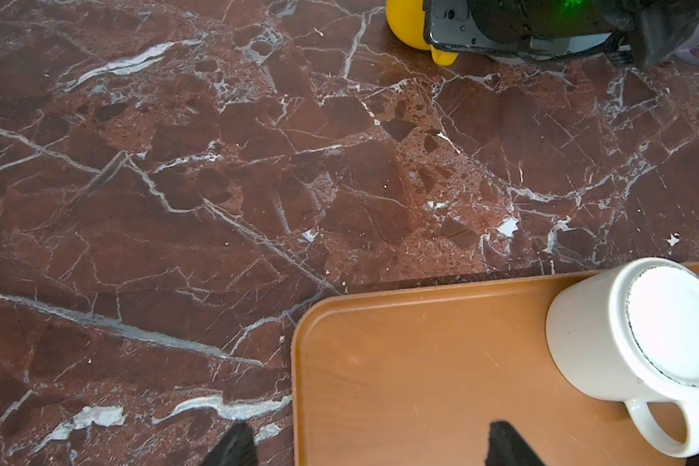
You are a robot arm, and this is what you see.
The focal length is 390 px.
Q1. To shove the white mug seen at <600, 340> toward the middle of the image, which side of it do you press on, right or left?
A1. right

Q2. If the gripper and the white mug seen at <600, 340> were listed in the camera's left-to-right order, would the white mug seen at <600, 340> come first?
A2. no

